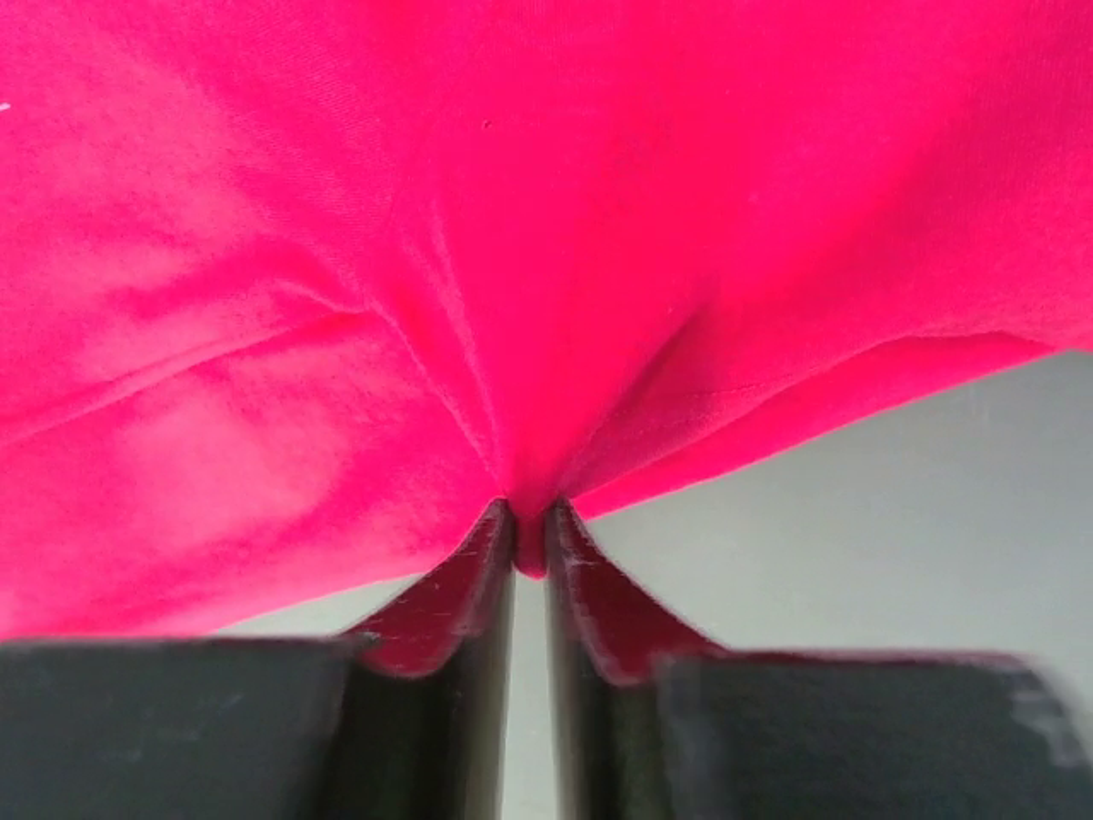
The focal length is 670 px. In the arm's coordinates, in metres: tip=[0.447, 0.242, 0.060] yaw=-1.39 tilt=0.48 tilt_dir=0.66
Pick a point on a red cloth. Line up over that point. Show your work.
Red cloth: at (359, 272)
Where the gripper would land: (538, 487)
Gap right in the picture ≈ -0.051 m
Gap up in the picture ≈ 0.042 m
Picture right, in the arm's axes = (cos(yaw), sin(yaw)) = (cos(-1.39), sin(-1.39)) = (0.180, -0.984)
Picture up, in the arm's axes = (-sin(yaw), cos(yaw)) = (0.984, 0.180)
Move = gap right · picture right + gap up · picture up = -0.051 · (0.180, -0.984) + 0.042 · (0.984, 0.180) = (0.032, 0.058) m
Goal = tip + move = (0.447, 0.242) + (0.032, 0.058) = (0.479, 0.300) m
Distance to move = √(0.032² + 0.058²) = 0.066 m
Already lined up (within 0.02 m)? 0.066 ≥ 0.02, so no
